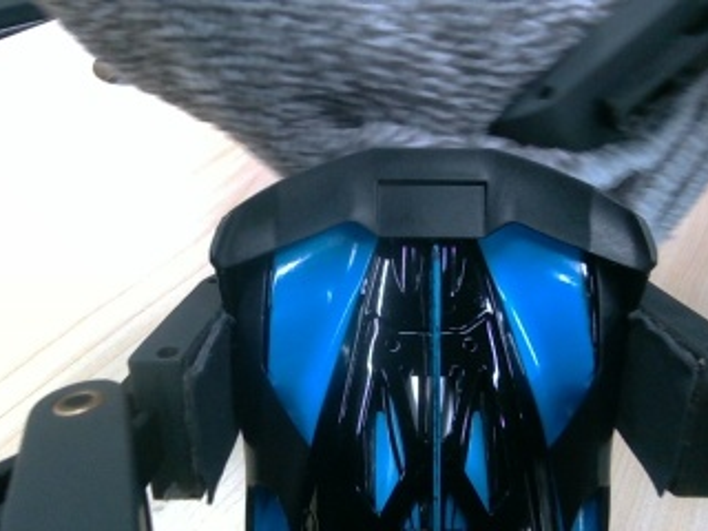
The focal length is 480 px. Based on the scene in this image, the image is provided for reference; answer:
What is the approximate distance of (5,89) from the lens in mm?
300

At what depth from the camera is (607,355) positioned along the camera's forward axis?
7.5 centimetres

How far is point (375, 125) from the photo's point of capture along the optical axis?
7.4 cm

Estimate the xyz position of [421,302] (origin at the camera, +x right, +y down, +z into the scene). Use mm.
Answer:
(11, 6, 75)

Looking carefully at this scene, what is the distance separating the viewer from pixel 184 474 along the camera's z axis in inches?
2.80

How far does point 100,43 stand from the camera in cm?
8.1

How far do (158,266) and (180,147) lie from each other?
0.280 ft

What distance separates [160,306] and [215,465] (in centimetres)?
15.3

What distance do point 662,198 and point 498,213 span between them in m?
0.050

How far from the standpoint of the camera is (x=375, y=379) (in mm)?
76

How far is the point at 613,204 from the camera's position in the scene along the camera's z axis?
7.1 cm

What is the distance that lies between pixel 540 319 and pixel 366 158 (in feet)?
0.121

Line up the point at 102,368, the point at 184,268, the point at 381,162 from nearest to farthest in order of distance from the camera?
the point at 381,162, the point at 102,368, the point at 184,268

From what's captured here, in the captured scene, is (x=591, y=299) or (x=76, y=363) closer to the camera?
(x=591, y=299)

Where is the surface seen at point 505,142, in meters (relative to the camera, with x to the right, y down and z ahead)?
(0.028, -0.023, 0.088)

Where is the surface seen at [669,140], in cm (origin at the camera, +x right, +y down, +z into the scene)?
(6.1, -2.4, 9.0)

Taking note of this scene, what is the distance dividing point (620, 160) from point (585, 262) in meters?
0.028

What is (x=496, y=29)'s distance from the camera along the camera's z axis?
0.076m

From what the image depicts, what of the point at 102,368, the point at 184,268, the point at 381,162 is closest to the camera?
the point at 381,162

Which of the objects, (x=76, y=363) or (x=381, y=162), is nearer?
(x=381, y=162)

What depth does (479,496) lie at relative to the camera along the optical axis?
75mm

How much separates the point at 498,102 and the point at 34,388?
200 millimetres
